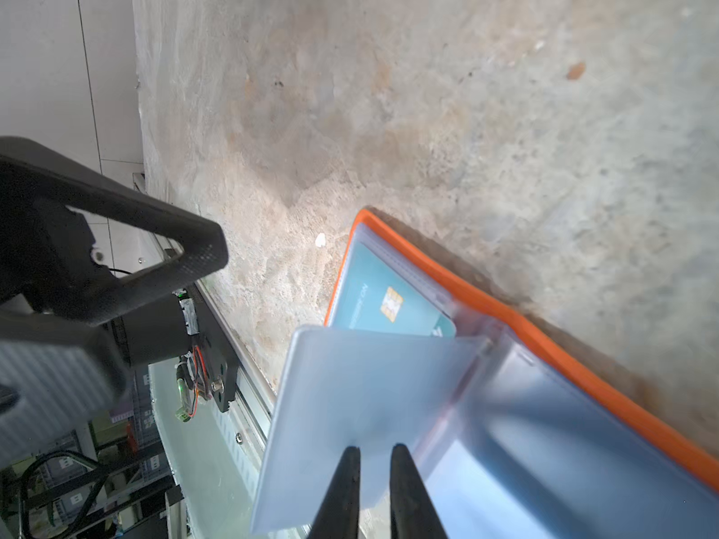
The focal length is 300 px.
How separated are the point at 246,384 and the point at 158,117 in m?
0.30

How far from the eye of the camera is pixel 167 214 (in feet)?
0.34

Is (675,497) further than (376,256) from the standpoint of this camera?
No

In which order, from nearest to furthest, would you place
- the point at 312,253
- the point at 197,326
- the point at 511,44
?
the point at 511,44 → the point at 312,253 → the point at 197,326

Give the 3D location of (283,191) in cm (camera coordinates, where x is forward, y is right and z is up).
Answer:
(18.5, -4.5, 4.2)

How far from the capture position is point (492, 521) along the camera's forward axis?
9.1cm

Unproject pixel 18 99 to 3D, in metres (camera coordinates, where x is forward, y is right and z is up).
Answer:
(0.407, -0.422, 0.198)

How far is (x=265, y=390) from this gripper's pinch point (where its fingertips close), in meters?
0.17

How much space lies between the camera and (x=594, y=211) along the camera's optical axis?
7.5cm

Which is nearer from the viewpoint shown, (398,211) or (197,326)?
(398,211)

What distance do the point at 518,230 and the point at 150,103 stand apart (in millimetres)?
446

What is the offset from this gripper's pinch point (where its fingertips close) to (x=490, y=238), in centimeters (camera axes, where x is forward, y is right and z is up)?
(0.5, 3.9, 6.5)

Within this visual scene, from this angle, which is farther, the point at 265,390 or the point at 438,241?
the point at 265,390

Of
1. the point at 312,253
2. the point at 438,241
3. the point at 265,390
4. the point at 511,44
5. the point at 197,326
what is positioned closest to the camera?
the point at 511,44

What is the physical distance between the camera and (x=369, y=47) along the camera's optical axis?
124 millimetres

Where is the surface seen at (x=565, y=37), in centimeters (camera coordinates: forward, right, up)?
(7.7, 5.2, 5.4)

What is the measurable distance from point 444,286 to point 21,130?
0.59m

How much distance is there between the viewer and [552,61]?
0.262ft

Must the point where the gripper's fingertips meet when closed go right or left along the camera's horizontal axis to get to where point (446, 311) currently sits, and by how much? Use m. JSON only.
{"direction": "right", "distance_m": 0.027}

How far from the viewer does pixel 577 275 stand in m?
0.08

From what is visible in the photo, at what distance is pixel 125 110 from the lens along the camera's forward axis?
462mm

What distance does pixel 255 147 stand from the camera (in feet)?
0.67

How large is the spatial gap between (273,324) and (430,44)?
6.94 inches

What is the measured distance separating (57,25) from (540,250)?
23.04 inches

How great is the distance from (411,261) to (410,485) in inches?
2.71

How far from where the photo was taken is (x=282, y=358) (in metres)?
0.21

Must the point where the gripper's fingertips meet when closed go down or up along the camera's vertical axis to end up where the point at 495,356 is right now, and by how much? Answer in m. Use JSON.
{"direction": "up", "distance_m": 0.032}
